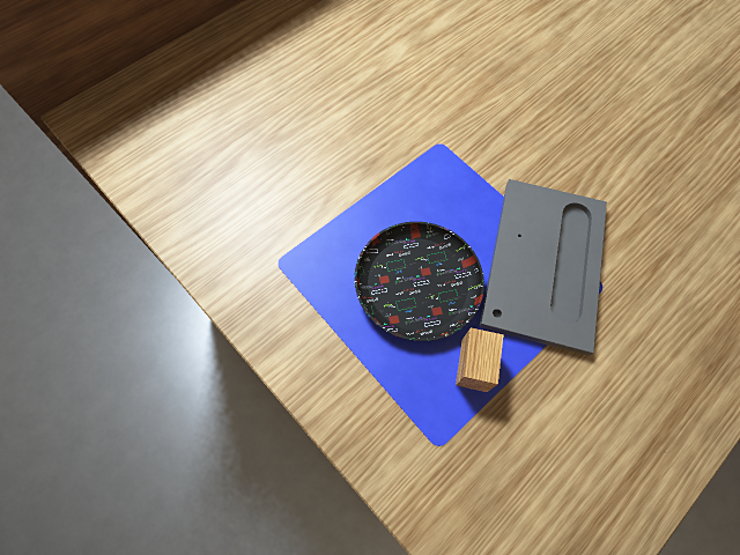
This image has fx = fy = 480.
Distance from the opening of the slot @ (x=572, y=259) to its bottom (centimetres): 1.0
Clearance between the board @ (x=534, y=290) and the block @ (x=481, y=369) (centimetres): 2.0
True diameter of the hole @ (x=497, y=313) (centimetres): 1.1
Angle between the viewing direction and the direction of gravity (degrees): 23
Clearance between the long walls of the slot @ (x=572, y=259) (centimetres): 3.9
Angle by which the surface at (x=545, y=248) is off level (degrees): 0
